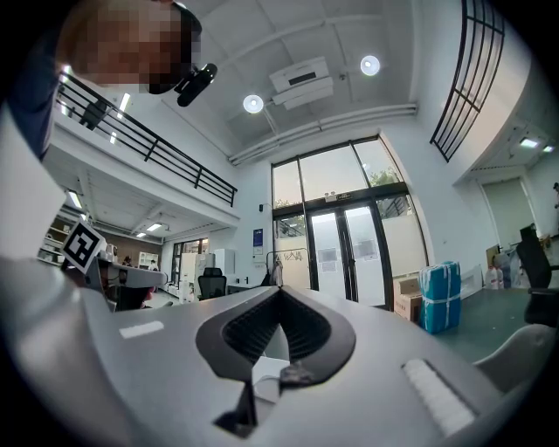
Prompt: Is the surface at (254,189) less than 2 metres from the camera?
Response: No.

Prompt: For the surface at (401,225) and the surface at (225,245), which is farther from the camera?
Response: I think the surface at (225,245).

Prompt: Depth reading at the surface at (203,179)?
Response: 2.99 metres from the camera.

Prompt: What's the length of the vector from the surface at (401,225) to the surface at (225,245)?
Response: roughly 4.46 metres

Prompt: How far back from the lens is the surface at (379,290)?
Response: It's roughly 2.08 metres from the lens.

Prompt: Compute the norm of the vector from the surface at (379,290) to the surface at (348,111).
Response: It's about 4.69 metres.

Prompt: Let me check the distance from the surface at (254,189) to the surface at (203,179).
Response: roughly 1.46 metres

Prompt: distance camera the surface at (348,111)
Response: Looks like 2.93 metres.

